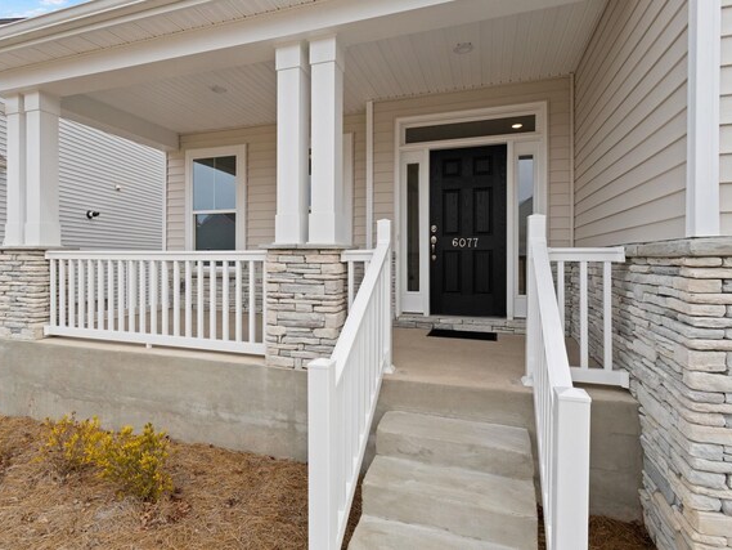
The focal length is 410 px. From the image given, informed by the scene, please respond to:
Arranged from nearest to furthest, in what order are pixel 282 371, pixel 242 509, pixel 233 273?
pixel 242 509 < pixel 282 371 < pixel 233 273

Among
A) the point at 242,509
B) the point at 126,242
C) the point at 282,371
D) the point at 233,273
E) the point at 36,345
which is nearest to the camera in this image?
the point at 242,509

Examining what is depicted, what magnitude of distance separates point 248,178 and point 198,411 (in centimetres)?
334

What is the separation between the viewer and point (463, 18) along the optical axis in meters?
2.73

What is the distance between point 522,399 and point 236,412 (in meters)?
2.04

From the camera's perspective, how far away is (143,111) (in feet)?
16.4

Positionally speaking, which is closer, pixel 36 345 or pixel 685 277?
pixel 685 277

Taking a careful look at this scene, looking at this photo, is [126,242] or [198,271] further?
[126,242]

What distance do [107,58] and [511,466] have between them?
4.19 m

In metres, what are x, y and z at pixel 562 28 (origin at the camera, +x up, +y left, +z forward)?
(1.96, -1.56, 3.28)

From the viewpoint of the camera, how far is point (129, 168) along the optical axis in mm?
9144

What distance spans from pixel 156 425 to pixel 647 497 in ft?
11.1

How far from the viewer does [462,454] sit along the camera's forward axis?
219cm

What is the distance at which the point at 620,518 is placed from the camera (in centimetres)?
228

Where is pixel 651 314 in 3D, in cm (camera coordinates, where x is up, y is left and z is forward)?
(-21, -150, 218)

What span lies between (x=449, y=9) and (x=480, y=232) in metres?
2.28

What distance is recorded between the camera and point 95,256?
367 centimetres

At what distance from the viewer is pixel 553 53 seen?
3642mm

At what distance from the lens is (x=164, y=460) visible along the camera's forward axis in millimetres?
2607

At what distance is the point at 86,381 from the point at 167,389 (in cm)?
89

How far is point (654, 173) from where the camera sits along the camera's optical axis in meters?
2.24

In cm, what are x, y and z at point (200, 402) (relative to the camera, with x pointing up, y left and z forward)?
(-100, 131, 317)

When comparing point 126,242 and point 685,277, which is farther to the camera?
point 126,242
